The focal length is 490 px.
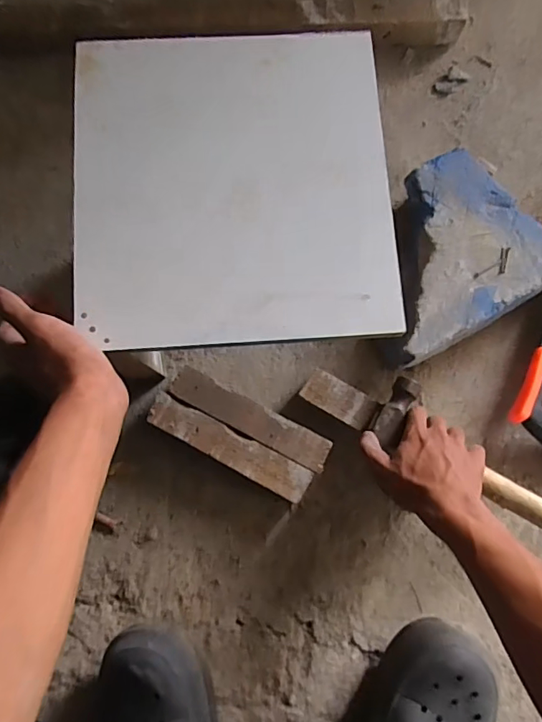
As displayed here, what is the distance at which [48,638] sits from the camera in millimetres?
266

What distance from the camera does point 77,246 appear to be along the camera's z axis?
0.416 metres

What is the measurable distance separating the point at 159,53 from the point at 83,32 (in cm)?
31.8

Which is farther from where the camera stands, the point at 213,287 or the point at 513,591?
the point at 213,287

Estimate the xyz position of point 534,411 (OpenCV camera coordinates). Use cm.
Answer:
(30.6, 5.9, 57.2)

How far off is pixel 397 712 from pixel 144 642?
25.5cm

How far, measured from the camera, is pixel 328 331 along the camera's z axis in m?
0.411

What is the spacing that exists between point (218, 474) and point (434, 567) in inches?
10.67

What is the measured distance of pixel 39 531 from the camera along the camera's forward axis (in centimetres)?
29.4

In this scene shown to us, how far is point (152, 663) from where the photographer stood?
18.08 inches

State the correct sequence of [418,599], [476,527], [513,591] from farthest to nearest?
[418,599] > [476,527] > [513,591]

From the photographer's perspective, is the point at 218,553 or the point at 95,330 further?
the point at 218,553

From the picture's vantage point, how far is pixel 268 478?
552mm

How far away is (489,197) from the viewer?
59.7cm

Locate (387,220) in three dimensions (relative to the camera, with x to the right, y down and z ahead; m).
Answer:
(0.102, -0.122, 0.429)

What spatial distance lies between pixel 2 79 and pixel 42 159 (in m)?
0.135

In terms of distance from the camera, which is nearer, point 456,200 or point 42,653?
point 42,653

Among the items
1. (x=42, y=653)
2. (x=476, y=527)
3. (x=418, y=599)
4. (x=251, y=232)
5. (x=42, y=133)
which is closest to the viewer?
(x=42, y=653)

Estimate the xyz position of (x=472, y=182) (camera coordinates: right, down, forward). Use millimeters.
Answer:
(245, -218, 601)

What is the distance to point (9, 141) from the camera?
677mm

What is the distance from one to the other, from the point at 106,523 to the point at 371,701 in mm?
343

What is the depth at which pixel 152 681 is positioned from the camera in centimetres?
45.6

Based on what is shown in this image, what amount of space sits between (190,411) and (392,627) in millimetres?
333
